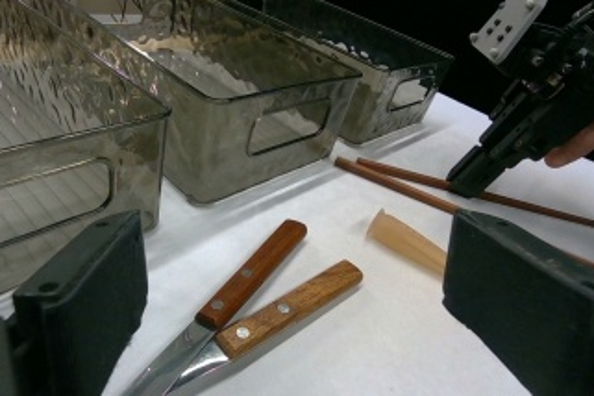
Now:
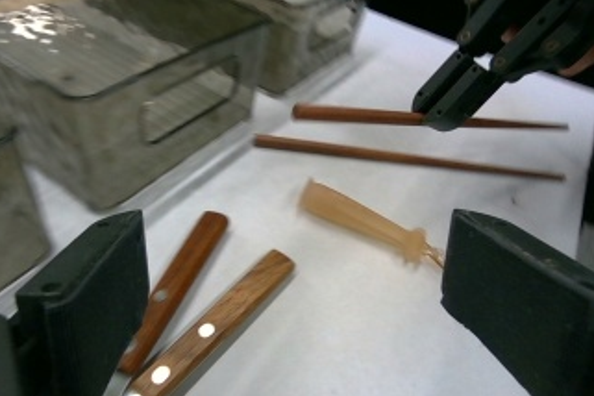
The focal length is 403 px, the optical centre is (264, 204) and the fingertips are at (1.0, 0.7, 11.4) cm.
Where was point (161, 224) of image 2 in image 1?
[246, 225]
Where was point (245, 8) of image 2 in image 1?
[341, 64]
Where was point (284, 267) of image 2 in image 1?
[353, 275]
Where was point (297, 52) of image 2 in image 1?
[376, 111]
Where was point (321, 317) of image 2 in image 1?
[383, 325]
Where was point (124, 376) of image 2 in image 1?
[210, 329]
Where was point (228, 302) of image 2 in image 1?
[304, 291]
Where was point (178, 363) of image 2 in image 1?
[258, 328]
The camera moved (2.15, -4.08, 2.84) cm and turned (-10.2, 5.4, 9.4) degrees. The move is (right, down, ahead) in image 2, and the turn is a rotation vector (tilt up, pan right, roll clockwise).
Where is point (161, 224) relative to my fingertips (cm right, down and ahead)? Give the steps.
Match in image 1: (246, 225)
Lens distortion: small
Corrected for the turn = (246, 225) rotated by (10.2, -5.4, -9.4) degrees = (205, 159)
Parallax in y = 159 - 224 = -65 px
Pixels from centre = 159 - 204 = -45 px
Depth = (focal length × move down - pixels from centre × move ahead) / parallax = (403 × (-4.08) - (-45) × 2.84) / (-65) = (-1644.24 - (-127.8)) / (-65) = -1516.44 / (-65) = 23.3 cm
Right of the camera = (x - centre x) × depth / focal length = (161 - 264) × 23.3 / 403 = -6.0 cm
Down from the camera = (y - centre y) × depth / focal length = (224 - 204) × 23.3 / 403 = 1.2 cm
Offset = (right, down, depth) - fingertips = (-6.0, 1.2, 23.3) - (1.0, 0.7, 11.4) = (-7.0, 0.5, 11.9) cm
Between the fingers? no
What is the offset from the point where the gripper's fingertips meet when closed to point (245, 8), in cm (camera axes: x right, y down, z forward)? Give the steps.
Match in image 1: (341, 64)
Lens distortion: small
Corrected for the turn = (341, 64) rotated by (10.2, -5.4, -9.4) degrees = (275, -29)
Parallax in y = -29 - 8 = -37 px
Pixels from centre = -29 - 204 = -233 px
Depth = (focal length × move down - pixels from centre × move ahead) / parallax = (403 × (-4.08) - (-233) × 2.84) / (-37) = (-1644.24 - (-661.72)) / (-37) = -982.52 / (-37) = 26.6 cm
Right of the camera = (x - centre x) × depth / focal length = (245 - 264) × 26.6 / 403 = -1.3 cm
Down from the camera = (y - centre y) × depth / focal length = (8 - 204) × 26.6 / 403 = -12.9 cm
Offset = (right, down, depth) - fingertips = (-1.3, -12.9, 26.6) - (1.0, 0.7, 11.4) = (-2.3, -13.6, 15.2) cm
Between the fingers? no
